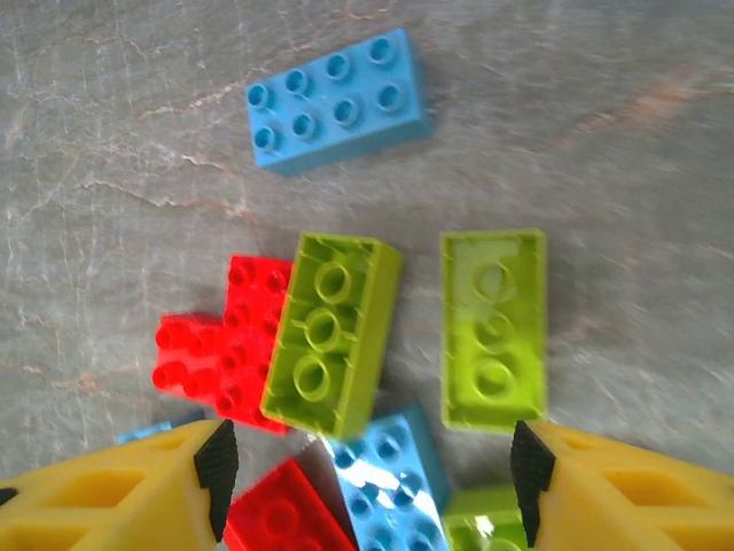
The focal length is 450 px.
Is pulling the green brick @ 483,521 to the right in the photo a way to move it away from the red lego @ 281,515?
Answer: Yes
From the camera's view, can you rule out the green brick @ 483,521 being to the right of the lime green lego @ 342,289?
Answer: No
Trimming the picture strip by strip from its bottom, does the light blue lego @ 342,106 survive longer than the red lego @ 281,515?
Answer: Yes
